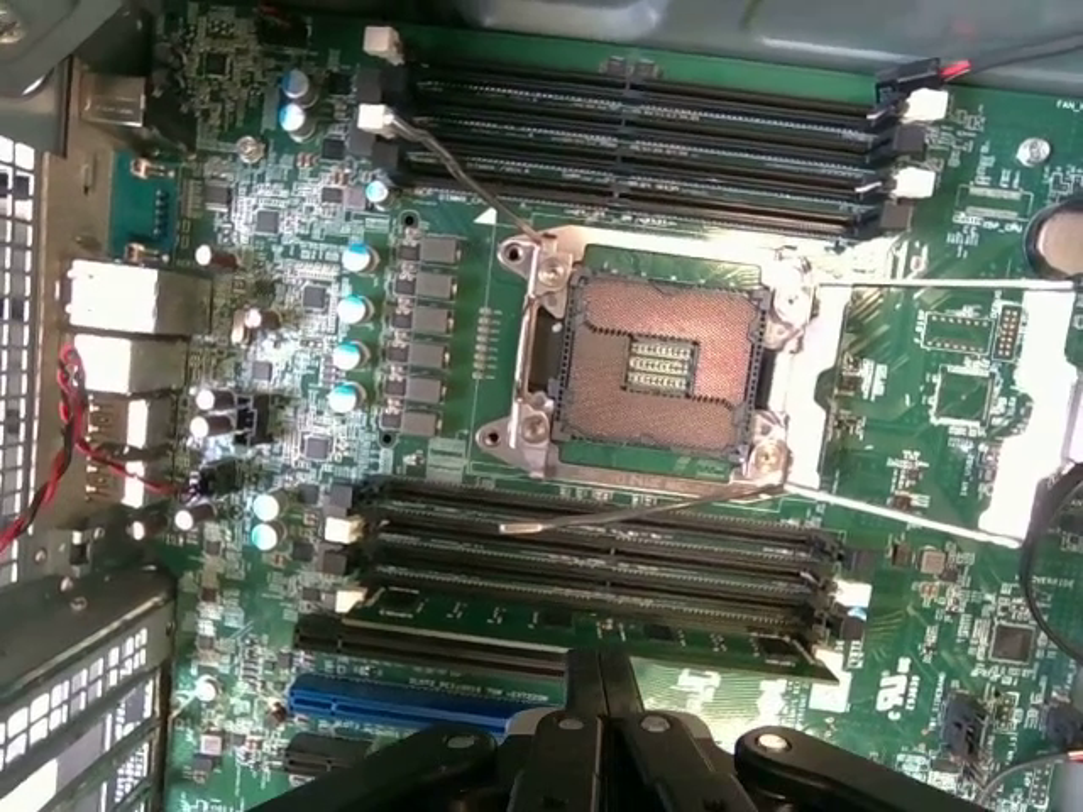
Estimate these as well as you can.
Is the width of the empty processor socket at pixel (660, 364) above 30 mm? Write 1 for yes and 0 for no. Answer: 1
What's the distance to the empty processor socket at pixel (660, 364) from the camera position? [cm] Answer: The camera is 20.1 cm from the empty processor socket at pixel (660, 364).
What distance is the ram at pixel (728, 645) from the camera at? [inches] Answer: About 7.6 in.
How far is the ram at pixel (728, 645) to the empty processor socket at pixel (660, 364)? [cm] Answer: roughly 8.5 cm
